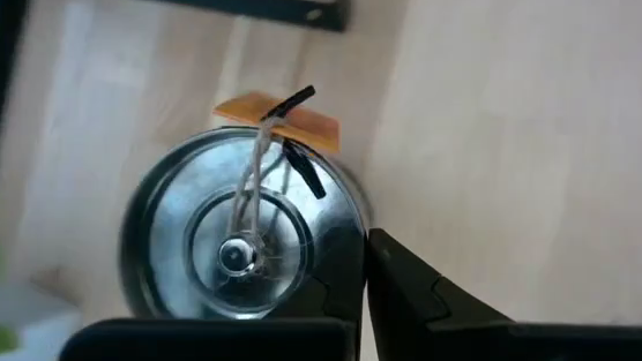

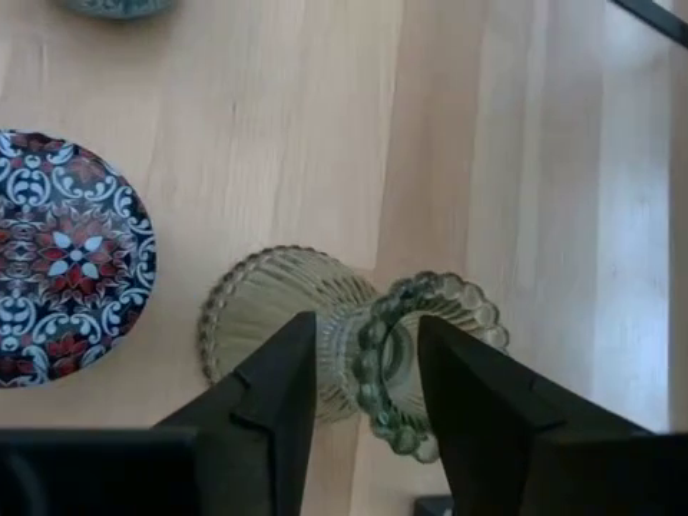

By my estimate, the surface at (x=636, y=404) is 26.6 cm from the camera.
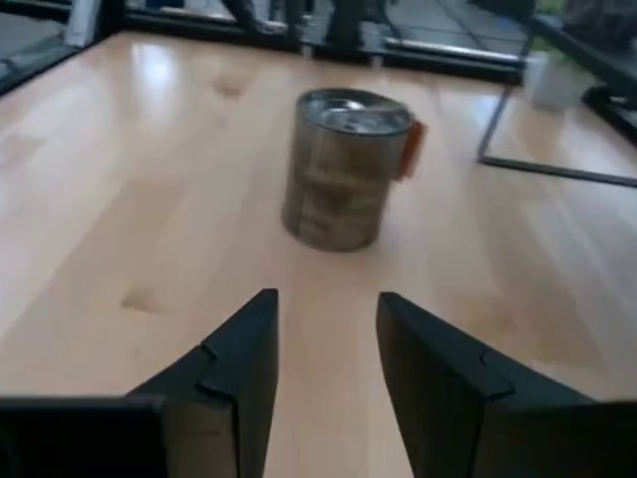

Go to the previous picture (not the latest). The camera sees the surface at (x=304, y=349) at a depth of 8.5 cm.
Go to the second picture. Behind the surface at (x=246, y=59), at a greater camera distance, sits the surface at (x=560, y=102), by 8.0 cm.
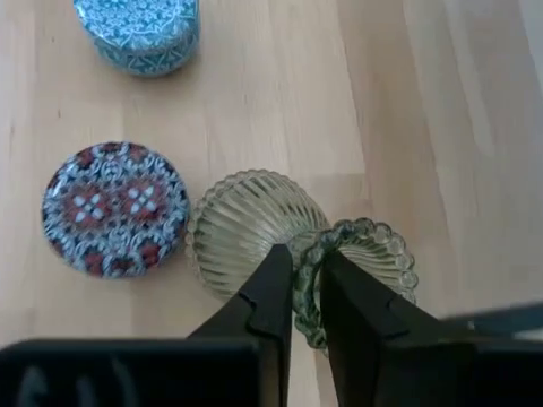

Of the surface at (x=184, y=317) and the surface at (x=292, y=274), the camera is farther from the surface at (x=184, y=317).
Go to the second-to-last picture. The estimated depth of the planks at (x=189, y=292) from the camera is 25.7 cm.
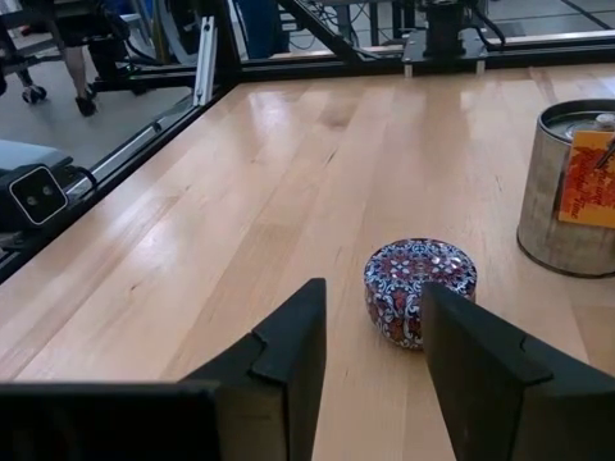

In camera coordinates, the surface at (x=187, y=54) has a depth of 253.8 cm.
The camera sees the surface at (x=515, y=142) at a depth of 41.4 cm.
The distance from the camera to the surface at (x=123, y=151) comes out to 53.3 cm.
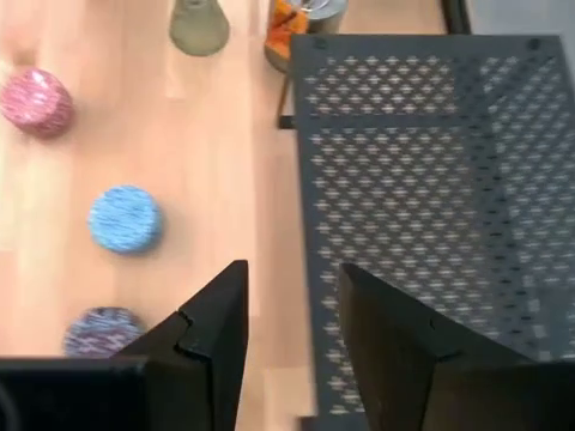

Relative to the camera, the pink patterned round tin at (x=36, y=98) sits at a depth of 36.3 cm.
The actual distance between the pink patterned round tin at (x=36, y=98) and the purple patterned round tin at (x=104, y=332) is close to 23.5 cm.
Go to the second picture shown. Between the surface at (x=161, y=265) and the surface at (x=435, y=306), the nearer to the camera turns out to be the surface at (x=435, y=306).
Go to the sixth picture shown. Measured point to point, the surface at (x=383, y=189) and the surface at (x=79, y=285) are 29.4 cm apart.
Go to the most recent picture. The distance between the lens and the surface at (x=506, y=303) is 26.5 cm.
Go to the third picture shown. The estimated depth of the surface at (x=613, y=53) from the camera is 28.6 cm.
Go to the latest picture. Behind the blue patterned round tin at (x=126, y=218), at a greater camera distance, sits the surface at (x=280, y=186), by 6.6 cm.
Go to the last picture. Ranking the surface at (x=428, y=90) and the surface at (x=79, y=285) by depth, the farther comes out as the surface at (x=79, y=285).
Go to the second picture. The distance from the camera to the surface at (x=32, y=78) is 14.5 cm.
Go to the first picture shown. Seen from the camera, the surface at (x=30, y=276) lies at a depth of 23.6 cm.
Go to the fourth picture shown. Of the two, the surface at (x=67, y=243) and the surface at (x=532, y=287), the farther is the surface at (x=532, y=287).
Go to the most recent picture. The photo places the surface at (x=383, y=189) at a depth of 27.5 cm.
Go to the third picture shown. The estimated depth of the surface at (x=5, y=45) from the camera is 53.2 cm.
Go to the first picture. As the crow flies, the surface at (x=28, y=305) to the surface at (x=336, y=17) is 24.3 cm.
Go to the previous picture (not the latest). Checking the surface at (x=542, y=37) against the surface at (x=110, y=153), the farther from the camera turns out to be the surface at (x=542, y=37).
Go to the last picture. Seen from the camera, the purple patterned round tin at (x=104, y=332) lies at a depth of 31.8 cm.
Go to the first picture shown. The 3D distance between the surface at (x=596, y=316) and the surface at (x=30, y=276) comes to 31.7 cm.
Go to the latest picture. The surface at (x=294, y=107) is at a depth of 28.9 cm.
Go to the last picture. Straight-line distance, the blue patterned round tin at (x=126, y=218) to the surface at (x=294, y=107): 18.1 cm.
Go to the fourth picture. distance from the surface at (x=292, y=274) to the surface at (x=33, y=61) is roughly 21.3 cm
